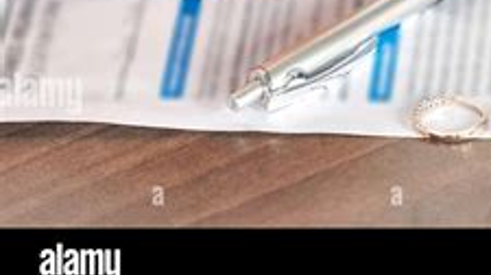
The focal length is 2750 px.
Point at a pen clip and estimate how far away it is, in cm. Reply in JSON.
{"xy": [315, 79], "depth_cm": 80.2}
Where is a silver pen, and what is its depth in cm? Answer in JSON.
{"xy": [376, 20], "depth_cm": 81.9}
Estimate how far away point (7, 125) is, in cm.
79.2
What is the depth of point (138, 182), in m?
0.769
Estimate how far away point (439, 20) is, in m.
0.832
